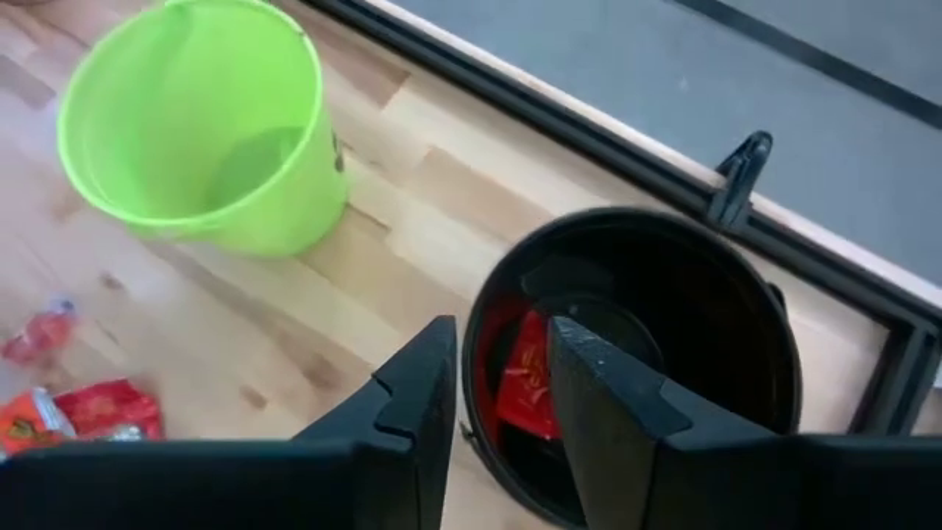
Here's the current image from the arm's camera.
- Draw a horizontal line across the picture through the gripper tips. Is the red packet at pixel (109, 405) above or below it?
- below
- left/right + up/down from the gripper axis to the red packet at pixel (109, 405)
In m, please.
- 0.253 meters to the left, 0.147 meters down
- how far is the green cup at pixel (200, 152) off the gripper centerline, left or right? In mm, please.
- 211 millimeters to the left
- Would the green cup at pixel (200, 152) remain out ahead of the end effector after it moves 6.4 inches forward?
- yes
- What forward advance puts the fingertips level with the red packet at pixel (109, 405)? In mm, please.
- 169 millimeters
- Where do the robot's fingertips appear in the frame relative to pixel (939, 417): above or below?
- above
